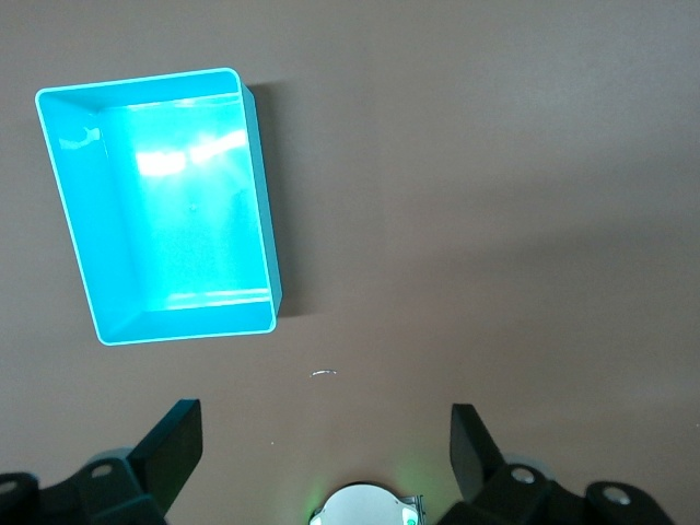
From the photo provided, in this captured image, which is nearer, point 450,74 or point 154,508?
point 154,508

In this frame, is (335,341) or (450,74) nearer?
(450,74)

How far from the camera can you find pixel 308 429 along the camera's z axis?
70.3cm

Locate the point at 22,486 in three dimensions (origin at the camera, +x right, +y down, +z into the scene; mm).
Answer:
(-79, 52, 100)

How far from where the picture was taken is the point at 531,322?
0.648m

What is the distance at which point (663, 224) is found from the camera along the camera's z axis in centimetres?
60.6

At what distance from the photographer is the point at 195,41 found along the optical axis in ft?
1.825

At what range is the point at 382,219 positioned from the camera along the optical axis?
61.3cm

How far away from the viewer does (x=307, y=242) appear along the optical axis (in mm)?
623

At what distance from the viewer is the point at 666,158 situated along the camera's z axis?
22.93 inches

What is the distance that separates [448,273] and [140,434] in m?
0.578

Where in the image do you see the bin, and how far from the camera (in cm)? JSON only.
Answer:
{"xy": [67, 198], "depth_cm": 51.4}

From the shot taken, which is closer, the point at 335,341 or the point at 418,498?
the point at 335,341

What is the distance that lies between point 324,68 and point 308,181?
0.492 ft

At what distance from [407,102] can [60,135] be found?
438 millimetres

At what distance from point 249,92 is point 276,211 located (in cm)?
16.2

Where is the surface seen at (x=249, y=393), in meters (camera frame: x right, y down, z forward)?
(-0.169, 0.205, 0.689)

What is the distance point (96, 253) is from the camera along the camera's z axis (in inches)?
22.15
